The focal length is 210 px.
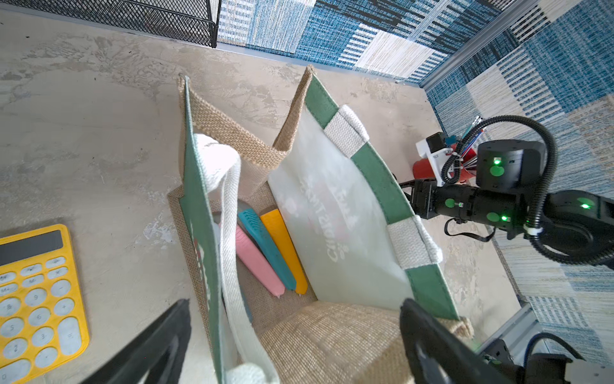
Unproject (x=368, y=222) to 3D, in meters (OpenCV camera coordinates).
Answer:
(0.076, 0.036, 0.228)

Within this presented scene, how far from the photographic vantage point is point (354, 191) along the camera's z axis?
0.235 metres

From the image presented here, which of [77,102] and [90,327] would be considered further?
[77,102]

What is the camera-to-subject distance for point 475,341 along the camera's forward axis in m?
0.508

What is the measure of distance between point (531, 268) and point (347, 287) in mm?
740

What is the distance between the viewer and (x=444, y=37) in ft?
2.142

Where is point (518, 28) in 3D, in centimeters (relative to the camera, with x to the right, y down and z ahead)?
(63.3, -42.1, 61.1)

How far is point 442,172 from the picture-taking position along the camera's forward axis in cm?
39.7

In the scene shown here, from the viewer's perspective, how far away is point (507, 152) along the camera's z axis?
0.997 feet

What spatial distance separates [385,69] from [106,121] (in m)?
0.746

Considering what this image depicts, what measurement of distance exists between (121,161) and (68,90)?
12.9cm

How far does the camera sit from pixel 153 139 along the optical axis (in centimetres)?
34.5

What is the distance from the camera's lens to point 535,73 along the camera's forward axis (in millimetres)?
594

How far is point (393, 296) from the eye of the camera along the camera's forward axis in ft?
0.684

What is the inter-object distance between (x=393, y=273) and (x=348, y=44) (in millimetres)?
584

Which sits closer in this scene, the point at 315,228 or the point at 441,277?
the point at 441,277
